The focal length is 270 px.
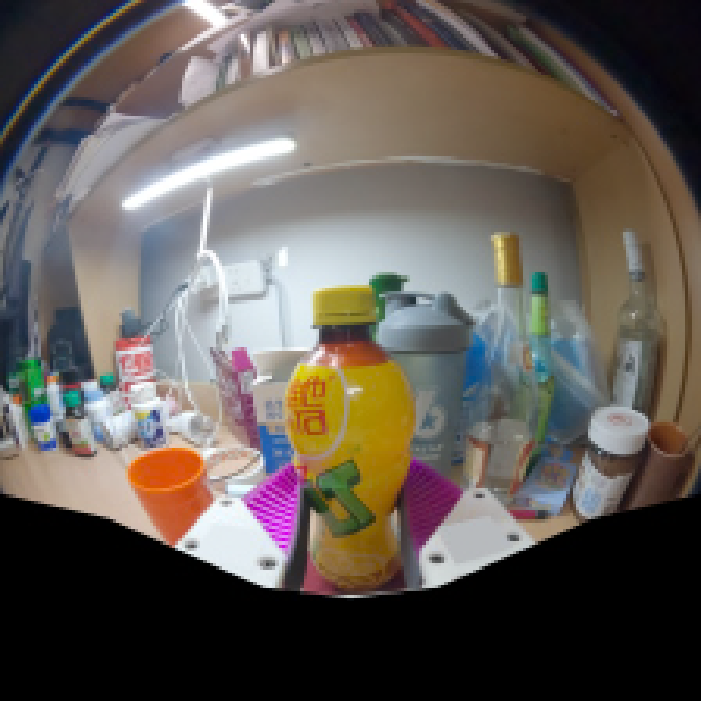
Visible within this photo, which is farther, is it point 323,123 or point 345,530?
point 323,123

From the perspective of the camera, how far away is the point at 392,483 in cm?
9.9

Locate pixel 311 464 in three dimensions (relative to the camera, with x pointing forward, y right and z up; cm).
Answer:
(9.4, -1.5, -4.3)

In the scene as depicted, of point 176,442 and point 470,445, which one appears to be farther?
point 176,442

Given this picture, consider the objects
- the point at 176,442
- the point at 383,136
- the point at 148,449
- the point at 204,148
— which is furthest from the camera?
the point at 176,442

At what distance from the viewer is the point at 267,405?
310mm

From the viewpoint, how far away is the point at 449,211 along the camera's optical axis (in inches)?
19.52

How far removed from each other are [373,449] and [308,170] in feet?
1.569

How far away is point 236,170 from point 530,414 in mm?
520

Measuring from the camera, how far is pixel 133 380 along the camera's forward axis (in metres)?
0.433

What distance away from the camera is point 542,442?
0.272 meters

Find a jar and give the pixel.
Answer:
(611,461)

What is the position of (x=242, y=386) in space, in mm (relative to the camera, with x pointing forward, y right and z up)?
(364, -156, -53)

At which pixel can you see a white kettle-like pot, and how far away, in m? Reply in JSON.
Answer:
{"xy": [424, 339], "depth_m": 0.215}

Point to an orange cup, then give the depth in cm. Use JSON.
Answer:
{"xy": [167, 489], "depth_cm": 14.4}

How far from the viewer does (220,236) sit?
1.872ft

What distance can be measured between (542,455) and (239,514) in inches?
14.68

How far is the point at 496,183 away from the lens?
45.9 centimetres

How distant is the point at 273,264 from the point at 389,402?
0.544 m

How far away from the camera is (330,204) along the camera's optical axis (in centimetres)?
53.6
